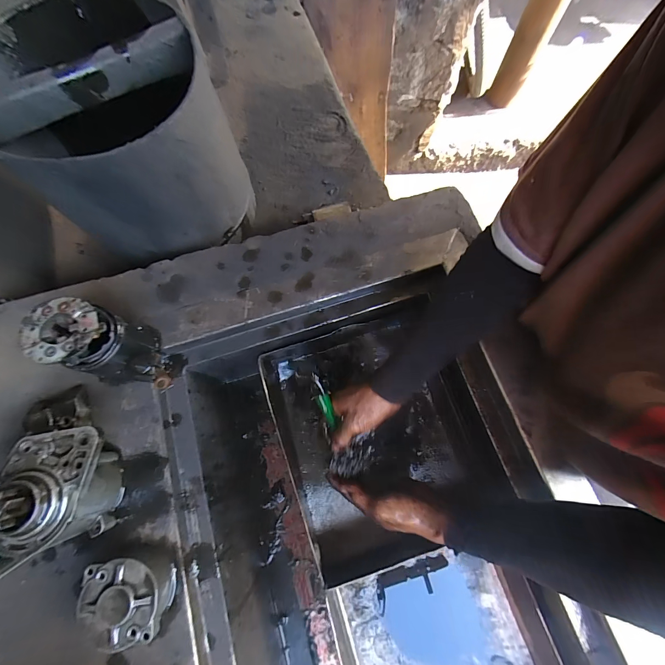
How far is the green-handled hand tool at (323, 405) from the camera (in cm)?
45.1
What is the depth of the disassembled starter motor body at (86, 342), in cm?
38.7
